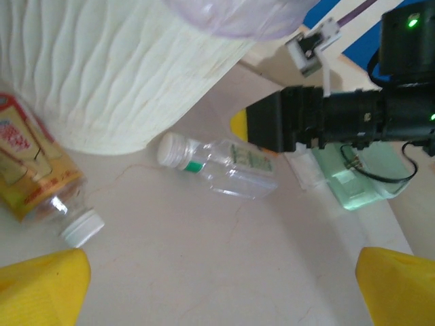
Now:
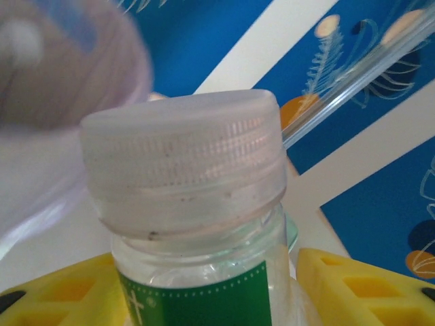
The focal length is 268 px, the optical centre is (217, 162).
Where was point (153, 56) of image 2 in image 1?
out of view
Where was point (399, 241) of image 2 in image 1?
out of view
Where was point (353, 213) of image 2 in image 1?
out of view
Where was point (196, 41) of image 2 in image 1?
out of view
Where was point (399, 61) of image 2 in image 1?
out of view
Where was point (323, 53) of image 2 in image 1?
out of view
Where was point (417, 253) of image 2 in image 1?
out of view
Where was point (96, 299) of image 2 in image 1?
on the gripper
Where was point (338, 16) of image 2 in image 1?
out of view
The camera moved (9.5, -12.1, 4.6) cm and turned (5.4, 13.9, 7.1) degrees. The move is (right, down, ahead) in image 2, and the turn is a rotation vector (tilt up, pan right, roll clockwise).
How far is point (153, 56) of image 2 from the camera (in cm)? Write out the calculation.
In image 1: out of view, so can't triangulate
Estimated depth ≈ 46.3 cm
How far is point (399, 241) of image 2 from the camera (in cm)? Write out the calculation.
In image 1: out of view, so can't triangulate
Estimated depth ≈ 63.7 cm
